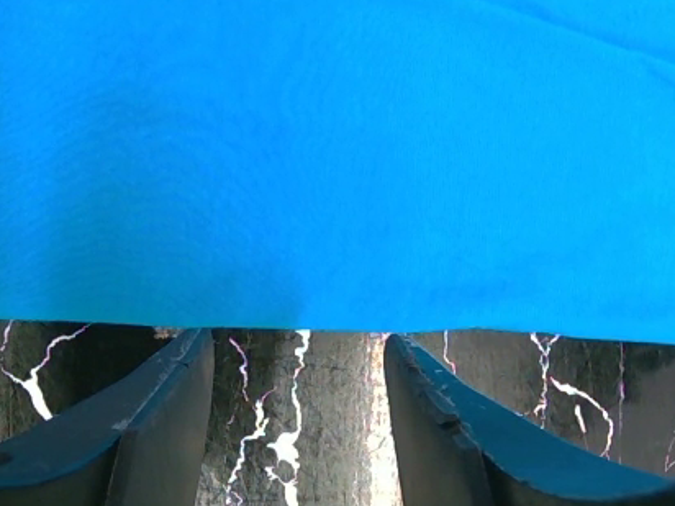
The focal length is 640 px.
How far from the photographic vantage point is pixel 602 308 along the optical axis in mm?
248

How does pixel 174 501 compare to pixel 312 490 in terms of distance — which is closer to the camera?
pixel 174 501

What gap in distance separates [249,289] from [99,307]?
43 millimetres

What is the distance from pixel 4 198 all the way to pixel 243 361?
0.080 meters

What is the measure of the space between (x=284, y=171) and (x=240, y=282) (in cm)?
3.7

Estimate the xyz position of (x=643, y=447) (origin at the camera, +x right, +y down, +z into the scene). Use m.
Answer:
(0.124, 0.079, 0.262)

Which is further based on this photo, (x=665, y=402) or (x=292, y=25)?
(x=665, y=402)

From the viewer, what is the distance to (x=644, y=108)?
10.60 inches

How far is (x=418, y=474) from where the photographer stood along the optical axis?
11.6 cm

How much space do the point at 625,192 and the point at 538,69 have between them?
0.061m

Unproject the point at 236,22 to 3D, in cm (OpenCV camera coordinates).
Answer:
(-3.1, -7.0, 19.4)

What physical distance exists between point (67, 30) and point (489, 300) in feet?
0.516

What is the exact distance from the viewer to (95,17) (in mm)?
175

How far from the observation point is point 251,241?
0.190 m

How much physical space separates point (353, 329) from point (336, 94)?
76 mm

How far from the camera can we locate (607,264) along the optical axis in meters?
0.252

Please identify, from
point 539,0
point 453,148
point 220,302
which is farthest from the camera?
point 539,0

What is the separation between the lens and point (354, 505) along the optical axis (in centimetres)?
20.3

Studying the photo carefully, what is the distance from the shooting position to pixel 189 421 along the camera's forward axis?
11.9cm

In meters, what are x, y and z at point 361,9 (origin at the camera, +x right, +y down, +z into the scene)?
(0.008, -0.081, 0.214)

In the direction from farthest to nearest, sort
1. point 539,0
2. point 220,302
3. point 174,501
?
point 539,0 > point 220,302 > point 174,501

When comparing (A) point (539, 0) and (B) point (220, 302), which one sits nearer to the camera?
(B) point (220, 302)

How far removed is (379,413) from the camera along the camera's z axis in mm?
209
